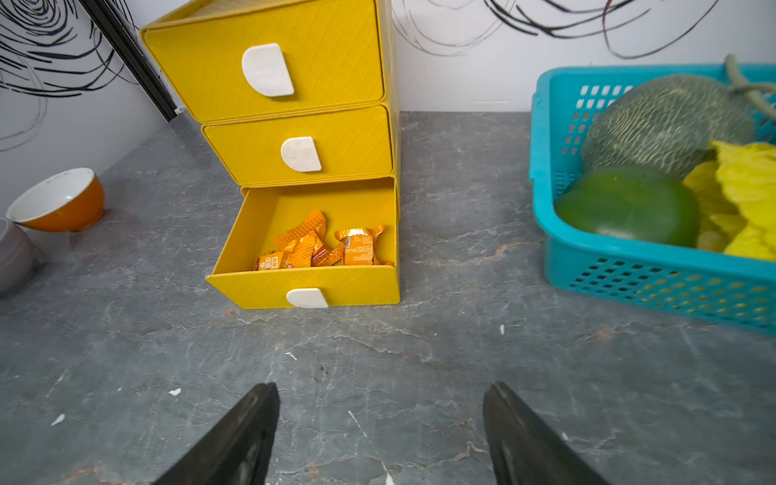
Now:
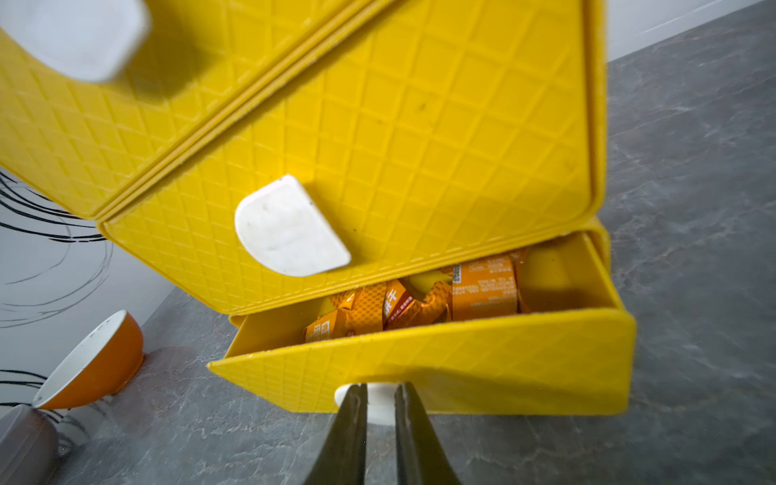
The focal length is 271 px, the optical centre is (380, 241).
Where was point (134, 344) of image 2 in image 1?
[98, 200]
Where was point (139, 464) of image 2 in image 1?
[131, 268]
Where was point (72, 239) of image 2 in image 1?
out of view
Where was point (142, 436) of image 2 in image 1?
[126, 256]
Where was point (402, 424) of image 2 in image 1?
on the gripper
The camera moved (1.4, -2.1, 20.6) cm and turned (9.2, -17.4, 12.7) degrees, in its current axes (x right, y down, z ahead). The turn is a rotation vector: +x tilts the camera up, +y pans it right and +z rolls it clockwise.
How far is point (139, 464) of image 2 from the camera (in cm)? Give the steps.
In image 1: (131, 268)
Lens distortion: small, but non-square pixels can throw off triangulation
Depth ≈ 23.6 cm
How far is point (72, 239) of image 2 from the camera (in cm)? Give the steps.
In image 1: out of view, so can't triangulate
Depth ≈ 47.1 cm
